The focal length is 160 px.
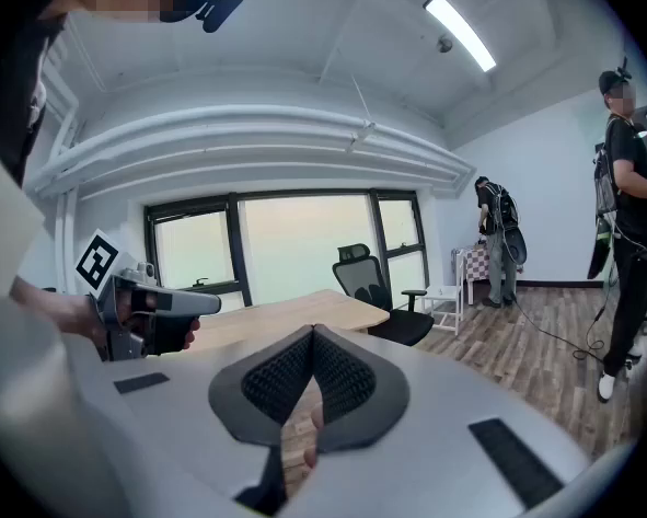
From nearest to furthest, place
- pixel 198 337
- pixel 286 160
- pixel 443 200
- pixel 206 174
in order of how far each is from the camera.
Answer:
1. pixel 198 337
2. pixel 206 174
3. pixel 286 160
4. pixel 443 200

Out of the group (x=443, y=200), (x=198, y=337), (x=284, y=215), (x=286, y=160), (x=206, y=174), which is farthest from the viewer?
(x=443, y=200)

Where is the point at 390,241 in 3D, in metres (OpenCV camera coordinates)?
(0.935, -0.238, 2.227)

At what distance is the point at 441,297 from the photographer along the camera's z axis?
1528 millimetres

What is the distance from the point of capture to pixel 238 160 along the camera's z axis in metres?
1.124

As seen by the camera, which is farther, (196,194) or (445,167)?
(445,167)

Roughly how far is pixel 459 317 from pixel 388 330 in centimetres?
135.2

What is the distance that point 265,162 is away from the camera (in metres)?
1.221

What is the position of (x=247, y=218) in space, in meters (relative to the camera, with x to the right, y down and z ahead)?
(-0.733, -0.389, 1.488)

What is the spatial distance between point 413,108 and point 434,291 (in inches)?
118.12

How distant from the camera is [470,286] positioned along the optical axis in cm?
190.0

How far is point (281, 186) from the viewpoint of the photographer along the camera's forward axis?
1.485 m

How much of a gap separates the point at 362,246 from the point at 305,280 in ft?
2.236

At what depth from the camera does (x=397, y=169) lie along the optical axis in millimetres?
1873

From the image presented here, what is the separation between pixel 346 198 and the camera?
1953mm

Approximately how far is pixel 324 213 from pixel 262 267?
2.968 ft

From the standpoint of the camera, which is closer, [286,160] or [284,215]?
[286,160]

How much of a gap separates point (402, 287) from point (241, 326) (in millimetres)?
2179

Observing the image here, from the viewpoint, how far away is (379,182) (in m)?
1.824

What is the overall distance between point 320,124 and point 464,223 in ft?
10.173

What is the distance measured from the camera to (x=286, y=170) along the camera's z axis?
1.326 m

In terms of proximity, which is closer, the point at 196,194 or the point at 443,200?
the point at 196,194

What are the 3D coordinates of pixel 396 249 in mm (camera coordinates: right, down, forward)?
(1041, -132, 2248)
